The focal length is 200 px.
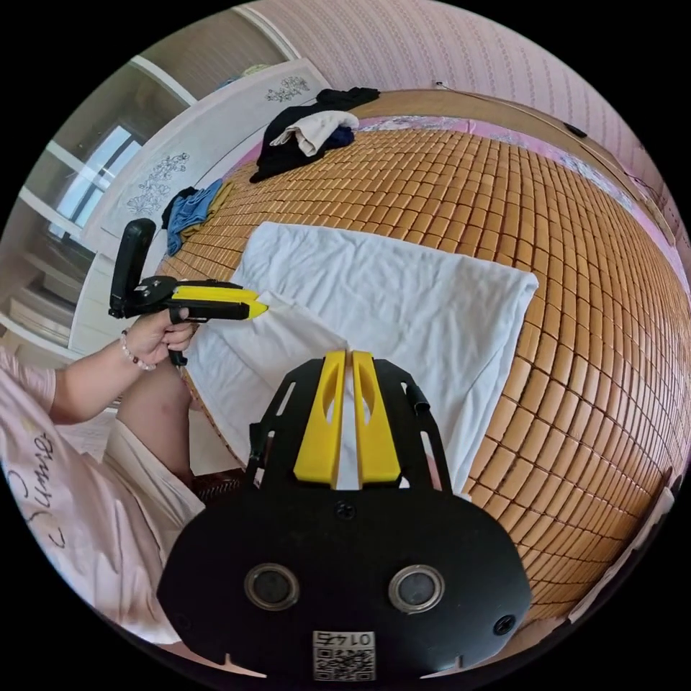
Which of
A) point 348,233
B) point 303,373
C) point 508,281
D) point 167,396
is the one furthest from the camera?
point 167,396

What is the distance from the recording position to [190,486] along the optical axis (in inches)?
11.66

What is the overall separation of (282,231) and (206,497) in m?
0.56

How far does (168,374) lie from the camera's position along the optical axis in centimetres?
35.5

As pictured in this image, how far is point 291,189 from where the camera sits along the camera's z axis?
0.35m

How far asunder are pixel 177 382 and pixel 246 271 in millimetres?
310

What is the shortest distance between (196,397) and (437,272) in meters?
0.40

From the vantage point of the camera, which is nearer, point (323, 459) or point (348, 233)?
point (323, 459)

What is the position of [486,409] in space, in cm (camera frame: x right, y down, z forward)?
(11.2, 4.4, 13.5)

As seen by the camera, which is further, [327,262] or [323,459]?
[327,262]

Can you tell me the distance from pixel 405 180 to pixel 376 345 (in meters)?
0.29

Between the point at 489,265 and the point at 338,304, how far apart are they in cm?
16.6

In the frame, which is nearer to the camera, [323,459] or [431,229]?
[323,459]

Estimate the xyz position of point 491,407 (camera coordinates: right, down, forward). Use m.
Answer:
(0.118, 0.043, 0.135)

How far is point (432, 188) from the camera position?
8.93 inches

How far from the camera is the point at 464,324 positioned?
16.0cm

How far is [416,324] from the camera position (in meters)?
0.18

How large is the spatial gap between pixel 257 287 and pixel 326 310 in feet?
0.45

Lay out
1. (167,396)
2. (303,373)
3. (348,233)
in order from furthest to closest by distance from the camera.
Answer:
(167,396), (348,233), (303,373)

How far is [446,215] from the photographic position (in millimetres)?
208

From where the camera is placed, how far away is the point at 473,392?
0.14 meters

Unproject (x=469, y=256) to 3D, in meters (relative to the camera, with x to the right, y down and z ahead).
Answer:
(0.128, -0.102, 0.174)

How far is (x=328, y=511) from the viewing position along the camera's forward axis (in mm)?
44
